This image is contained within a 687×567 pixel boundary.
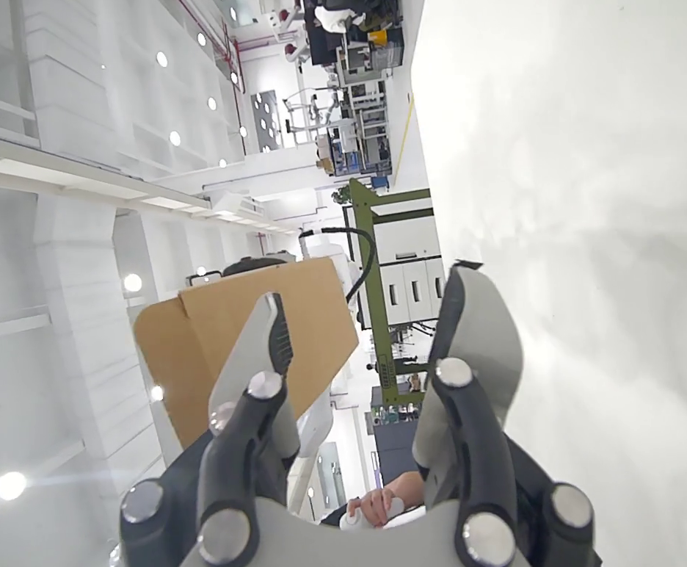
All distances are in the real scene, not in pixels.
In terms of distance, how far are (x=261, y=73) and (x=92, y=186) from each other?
3791 mm

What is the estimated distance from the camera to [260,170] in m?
5.402

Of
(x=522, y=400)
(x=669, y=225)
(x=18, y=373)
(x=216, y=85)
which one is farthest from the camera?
(x=216, y=85)

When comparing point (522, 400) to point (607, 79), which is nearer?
point (607, 79)

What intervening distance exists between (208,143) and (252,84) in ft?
4.702

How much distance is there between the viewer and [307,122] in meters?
5.884

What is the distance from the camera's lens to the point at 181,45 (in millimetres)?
5790

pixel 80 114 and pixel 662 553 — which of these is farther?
pixel 80 114

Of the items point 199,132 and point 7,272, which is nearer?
point 7,272

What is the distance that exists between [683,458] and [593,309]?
96 millimetres

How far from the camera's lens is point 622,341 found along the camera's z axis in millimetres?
188

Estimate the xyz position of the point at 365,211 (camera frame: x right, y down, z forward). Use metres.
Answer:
(0.053, -0.213, 1.056)

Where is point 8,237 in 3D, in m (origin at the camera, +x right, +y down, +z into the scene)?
(-3.532, -0.481, 3.706)

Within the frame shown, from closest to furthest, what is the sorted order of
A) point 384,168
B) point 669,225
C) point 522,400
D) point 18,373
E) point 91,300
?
1. point 669,225
2. point 522,400
3. point 18,373
4. point 91,300
5. point 384,168

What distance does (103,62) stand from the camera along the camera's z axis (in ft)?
14.839

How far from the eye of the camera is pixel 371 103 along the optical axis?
5.245 meters

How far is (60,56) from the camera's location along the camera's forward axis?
399.2 cm

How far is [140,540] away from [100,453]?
500.5 cm

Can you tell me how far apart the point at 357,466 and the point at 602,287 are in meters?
5.745

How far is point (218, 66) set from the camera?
263.73 inches

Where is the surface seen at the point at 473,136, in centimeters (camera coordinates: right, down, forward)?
(14.1, -16.4, 38.6)

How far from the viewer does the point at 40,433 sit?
355.8cm

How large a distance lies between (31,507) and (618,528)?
489.4cm
